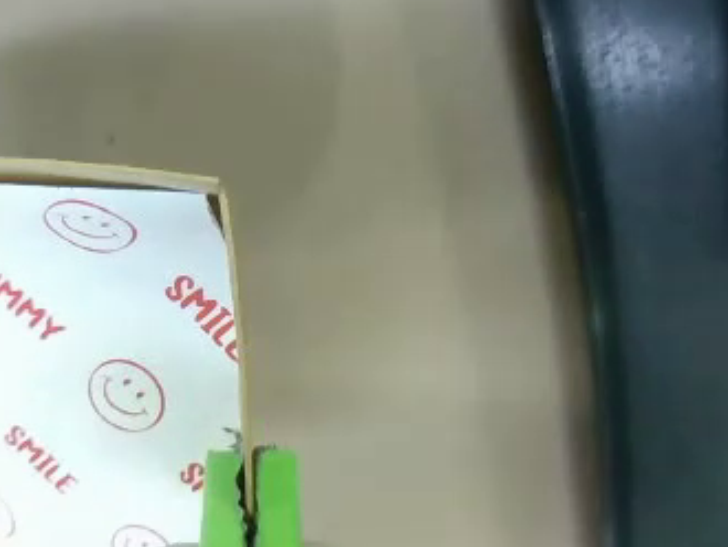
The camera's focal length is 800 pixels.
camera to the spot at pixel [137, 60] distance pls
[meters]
About 0.261 m.
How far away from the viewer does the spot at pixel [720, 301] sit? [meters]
About 0.285 m.
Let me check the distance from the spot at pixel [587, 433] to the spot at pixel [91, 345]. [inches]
About 8.7 in.
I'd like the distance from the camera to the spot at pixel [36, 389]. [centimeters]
About 15.0 cm.
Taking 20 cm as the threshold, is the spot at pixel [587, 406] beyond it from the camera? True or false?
True.
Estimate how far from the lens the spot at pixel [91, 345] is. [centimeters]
About 14.6 cm.
